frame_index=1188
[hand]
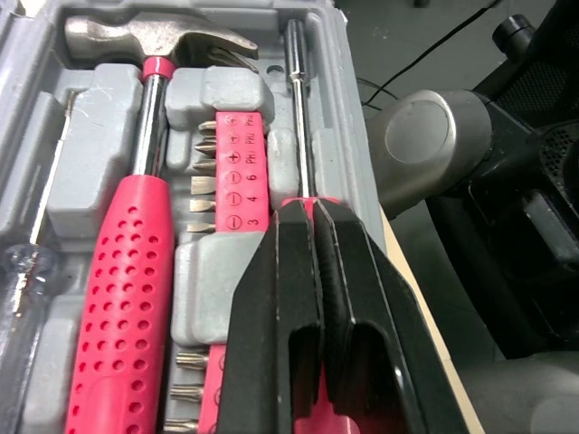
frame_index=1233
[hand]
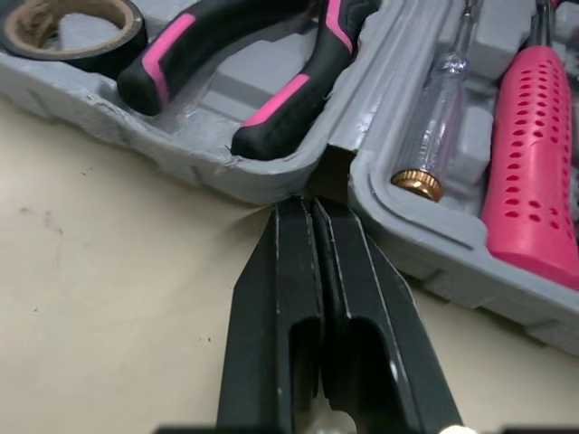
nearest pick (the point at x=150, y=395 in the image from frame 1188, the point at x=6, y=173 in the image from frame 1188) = point at x=150, y=395 in the image from frame 1188
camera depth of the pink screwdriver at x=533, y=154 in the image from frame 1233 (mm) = 98
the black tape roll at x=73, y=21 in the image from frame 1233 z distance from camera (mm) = 109
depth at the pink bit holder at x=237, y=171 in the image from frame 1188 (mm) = 113
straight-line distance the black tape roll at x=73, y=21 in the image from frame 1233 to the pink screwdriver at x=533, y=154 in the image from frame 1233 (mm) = 142
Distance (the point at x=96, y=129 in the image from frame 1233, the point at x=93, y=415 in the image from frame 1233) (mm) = 72
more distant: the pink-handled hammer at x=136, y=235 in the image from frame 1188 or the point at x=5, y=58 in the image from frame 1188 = point at x=5, y=58 in the image from frame 1188
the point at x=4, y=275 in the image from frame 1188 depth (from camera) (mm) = 98
